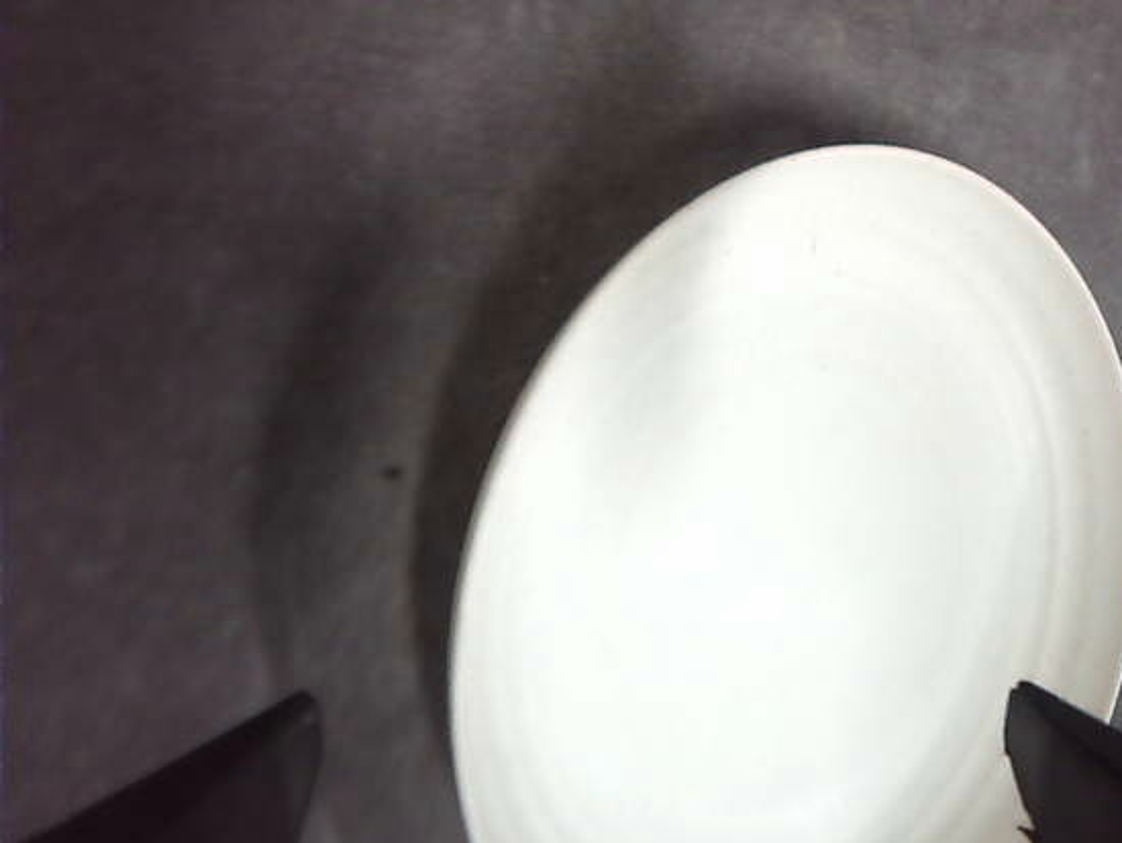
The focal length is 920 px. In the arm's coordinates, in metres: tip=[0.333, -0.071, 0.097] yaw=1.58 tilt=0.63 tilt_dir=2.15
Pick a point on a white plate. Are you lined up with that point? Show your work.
White plate: pixel (812, 494)
Going straight down, the gripper lands at: (498, 635)
Error right in the picture ~ 0.089 m
Error up in the picture ~ 0.025 m
Picture right, in the arm's axes = (cos(yaw), sin(yaw)) = (cos(1.58), sin(1.58)) = (-0.009, 1.000)
Picture up, in the arm's axes = (-sin(yaw), cos(yaw)) = (-1.000, -0.009)
Move = error right * picture right + error up * picture up = 0.089 * (-0.009, 1.000) + 0.025 * (-1.000, -0.009) = (-0.026, 0.089) m
Target = tip + move = (0.333, -0.071) + (-0.026, 0.089) = (0.307, 0.018) m
Distance to move = sqrt((-0.026)**2 + 0.089**2) = 0.093 m
Lined up (within 0.02 m)? 0.093 >= 0.02, so no
